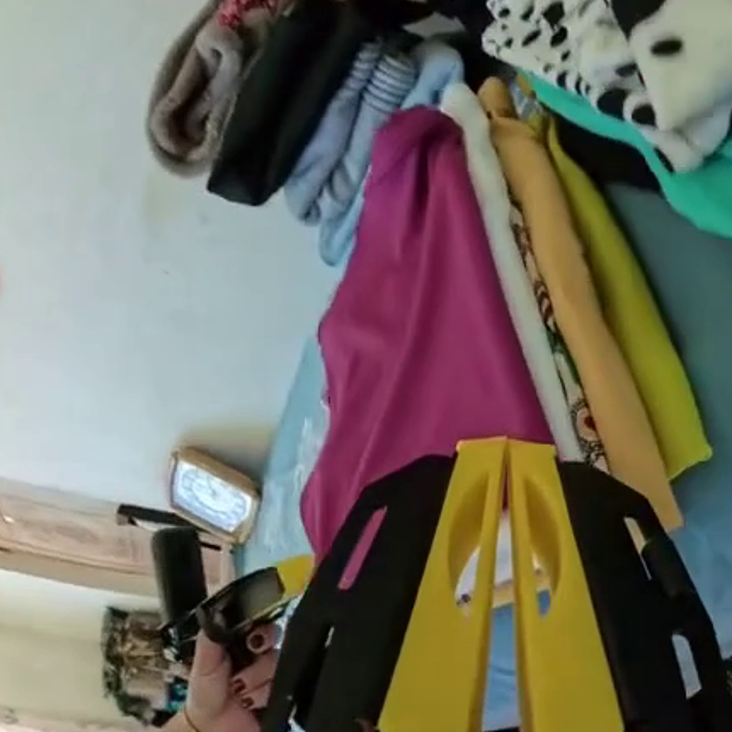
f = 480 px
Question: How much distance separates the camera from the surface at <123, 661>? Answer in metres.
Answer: 2.68 metres.

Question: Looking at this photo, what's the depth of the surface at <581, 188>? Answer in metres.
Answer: 0.29 metres.

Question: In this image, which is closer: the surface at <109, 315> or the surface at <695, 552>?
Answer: The surface at <695, 552>.

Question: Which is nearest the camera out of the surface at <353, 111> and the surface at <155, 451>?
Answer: The surface at <353, 111>.

